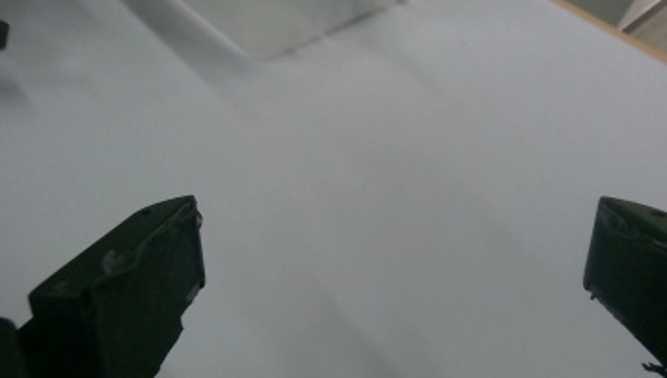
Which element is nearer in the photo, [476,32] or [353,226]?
[353,226]

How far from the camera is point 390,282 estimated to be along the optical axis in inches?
7.43

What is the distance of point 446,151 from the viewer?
24.1 cm

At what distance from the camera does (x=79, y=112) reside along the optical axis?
0.241 metres

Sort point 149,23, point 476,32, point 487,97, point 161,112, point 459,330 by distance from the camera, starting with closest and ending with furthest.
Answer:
point 459,330
point 161,112
point 487,97
point 149,23
point 476,32

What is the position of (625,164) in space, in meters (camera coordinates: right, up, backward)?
(0.186, 0.015, -0.246)

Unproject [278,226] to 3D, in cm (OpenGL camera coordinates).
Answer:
(-2.7, -1.8, -20.3)

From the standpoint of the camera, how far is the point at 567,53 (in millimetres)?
318

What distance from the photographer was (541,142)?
25.2cm

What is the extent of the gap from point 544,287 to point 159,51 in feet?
0.905

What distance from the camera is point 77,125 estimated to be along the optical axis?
0.235m

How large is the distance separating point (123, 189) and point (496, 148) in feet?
0.694

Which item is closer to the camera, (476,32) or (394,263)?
(394,263)

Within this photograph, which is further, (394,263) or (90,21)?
(90,21)

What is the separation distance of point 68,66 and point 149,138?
0.286 feet

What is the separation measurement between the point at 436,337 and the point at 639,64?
0.303 m

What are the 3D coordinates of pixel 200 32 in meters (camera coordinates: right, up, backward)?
(-0.095, 0.112, -0.294)

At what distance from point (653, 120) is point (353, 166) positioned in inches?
8.91

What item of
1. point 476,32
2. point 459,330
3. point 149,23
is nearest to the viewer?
point 459,330

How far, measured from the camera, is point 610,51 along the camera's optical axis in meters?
0.326

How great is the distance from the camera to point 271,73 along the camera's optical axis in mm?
272

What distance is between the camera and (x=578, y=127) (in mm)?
263

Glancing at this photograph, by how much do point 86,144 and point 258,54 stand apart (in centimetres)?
11.6
